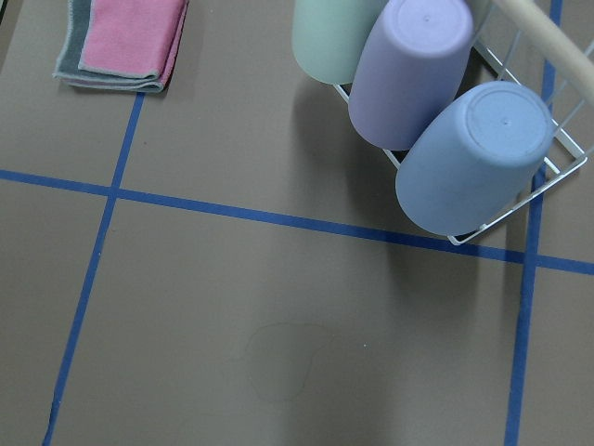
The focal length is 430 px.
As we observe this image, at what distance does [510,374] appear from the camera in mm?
349

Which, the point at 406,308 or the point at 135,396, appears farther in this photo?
the point at 135,396

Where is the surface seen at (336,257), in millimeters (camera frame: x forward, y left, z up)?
(392, -36, -33)

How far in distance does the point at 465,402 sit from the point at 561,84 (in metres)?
0.291

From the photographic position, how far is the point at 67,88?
479 mm

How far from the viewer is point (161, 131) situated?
44.7cm

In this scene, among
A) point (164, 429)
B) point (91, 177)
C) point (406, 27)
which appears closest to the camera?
point (406, 27)

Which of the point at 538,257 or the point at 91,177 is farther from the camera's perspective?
the point at 91,177

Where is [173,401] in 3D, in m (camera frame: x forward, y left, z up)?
(0.392, 0.114, -0.165)

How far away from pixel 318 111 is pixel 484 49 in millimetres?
164

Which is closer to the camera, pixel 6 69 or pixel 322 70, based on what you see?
pixel 322 70

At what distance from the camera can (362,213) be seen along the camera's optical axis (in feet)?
1.297

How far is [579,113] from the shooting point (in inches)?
14.90

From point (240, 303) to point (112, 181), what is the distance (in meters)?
0.189

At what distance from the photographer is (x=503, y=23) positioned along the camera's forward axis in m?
0.404

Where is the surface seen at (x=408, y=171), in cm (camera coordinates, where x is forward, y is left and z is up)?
(30.0, -7.8, 3.5)

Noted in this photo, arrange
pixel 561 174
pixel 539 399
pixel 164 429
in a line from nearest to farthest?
pixel 539 399 → pixel 561 174 → pixel 164 429

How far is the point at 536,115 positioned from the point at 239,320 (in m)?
0.287

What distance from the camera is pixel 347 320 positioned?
38.0cm

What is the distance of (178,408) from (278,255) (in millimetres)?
166

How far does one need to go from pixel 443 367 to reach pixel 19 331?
410 mm

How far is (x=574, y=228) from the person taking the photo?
1.188 feet

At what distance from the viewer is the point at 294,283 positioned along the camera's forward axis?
394 millimetres
